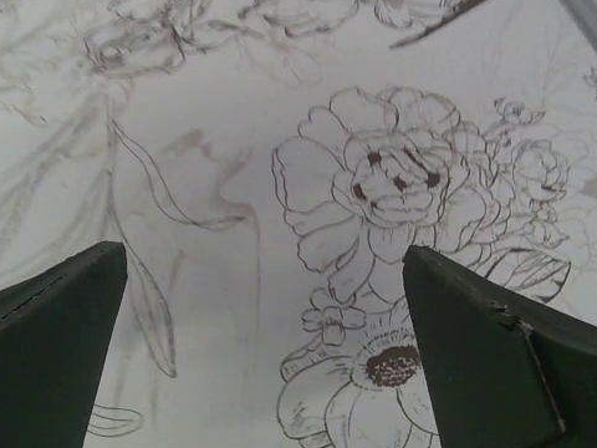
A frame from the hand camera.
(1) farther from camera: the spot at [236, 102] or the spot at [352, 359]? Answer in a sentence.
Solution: The more distant is the spot at [236, 102].
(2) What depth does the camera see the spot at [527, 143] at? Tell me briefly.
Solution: 24.2 centimetres, roughly.
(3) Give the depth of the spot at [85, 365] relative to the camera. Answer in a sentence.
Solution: It's roughly 11.7 centimetres from the lens.
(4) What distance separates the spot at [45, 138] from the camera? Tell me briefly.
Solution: Estimated at 22.1 centimetres.
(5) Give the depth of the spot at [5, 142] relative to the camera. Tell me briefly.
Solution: About 21.8 centimetres from the camera.
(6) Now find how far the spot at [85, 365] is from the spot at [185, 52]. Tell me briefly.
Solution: roughly 17.5 centimetres
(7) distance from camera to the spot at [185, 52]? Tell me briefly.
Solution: Around 24.3 centimetres.
